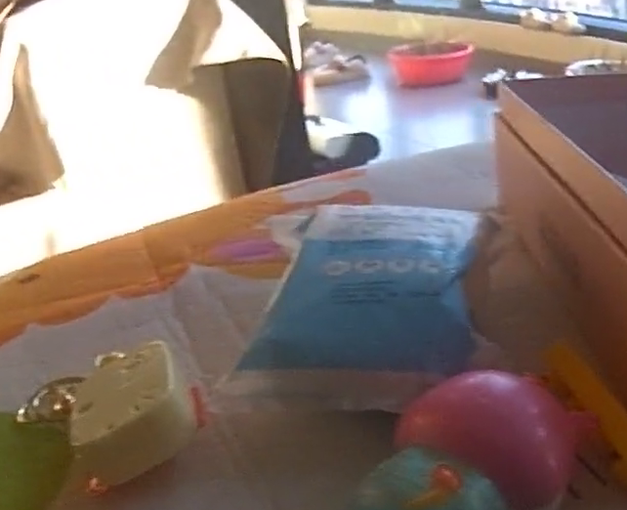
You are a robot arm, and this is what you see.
| farther object (the blue packet located at [369, 305] | the pink-and-teal toy located at [456, 482]) | the blue packet |
| depth reading for the cheese-shaped keychain located at [129, 413] | 0.211 m |
| the cheese-shaped keychain located at [129, 413] to the blue packet located at [369, 305] dist | 0.081 m |
| camera-nearest of point [432, 85] and point [474, 464] | point [474, 464] |
| the yellow strip located at [607, 413] depth (from camera) | 0.199 m |
| depth at point [188, 131] | 0.891 m |
| viewer distance to point [354, 453] | 0.223 m |
